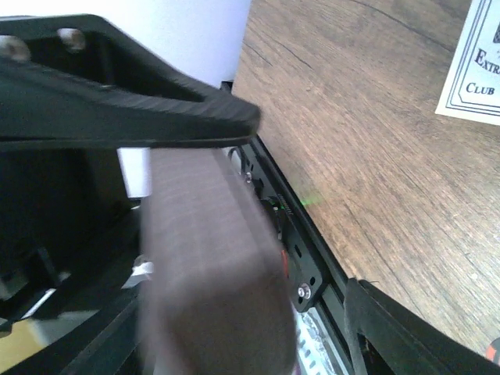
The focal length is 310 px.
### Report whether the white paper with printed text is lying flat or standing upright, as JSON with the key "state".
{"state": "flat"}

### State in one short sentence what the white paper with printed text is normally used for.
It is used to show printed information to a reader.

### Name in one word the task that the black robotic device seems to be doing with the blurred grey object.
Grasping

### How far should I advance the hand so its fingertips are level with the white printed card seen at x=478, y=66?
8.6 centimetres

